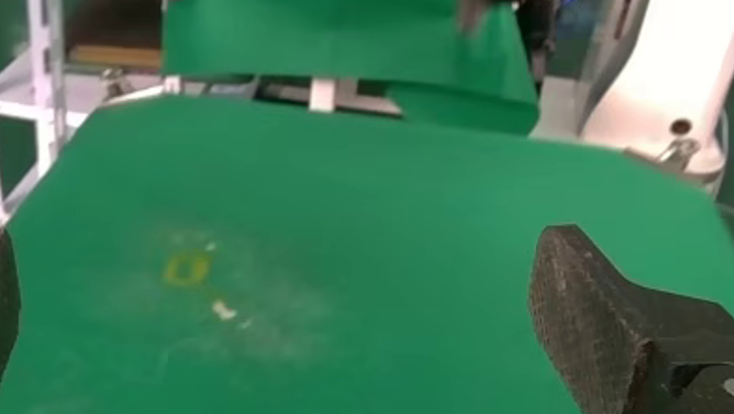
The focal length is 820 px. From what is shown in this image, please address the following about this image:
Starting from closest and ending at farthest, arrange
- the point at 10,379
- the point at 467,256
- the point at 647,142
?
the point at 10,379 < the point at 467,256 < the point at 647,142

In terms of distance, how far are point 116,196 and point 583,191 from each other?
1.499 ft

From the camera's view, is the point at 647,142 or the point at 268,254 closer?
the point at 268,254

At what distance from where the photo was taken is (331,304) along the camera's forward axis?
650 millimetres

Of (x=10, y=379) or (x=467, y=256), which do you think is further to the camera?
(x=467, y=256)

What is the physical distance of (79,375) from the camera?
540mm

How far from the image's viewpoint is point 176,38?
1378mm

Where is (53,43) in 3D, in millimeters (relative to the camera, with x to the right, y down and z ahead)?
(-279, -147, 688)

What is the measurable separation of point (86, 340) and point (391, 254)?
0.27 meters

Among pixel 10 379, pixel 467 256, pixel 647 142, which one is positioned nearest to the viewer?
pixel 10 379

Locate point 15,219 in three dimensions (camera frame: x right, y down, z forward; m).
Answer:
(-0.305, 0.011, 0.669)

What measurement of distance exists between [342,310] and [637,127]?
1564 millimetres

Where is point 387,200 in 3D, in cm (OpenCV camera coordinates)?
(1.6, -0.6, 78.4)

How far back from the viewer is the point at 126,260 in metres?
0.65

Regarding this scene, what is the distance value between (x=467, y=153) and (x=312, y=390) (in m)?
0.38

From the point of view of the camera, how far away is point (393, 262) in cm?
70.8

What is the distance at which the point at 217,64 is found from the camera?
141.2cm

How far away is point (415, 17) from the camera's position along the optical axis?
1.40 meters

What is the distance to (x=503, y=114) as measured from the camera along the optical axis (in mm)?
1569

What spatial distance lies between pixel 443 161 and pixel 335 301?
0.26 metres

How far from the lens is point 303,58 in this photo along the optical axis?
142.2 cm

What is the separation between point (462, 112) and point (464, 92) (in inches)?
1.65

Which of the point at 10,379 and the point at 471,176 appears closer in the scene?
the point at 10,379
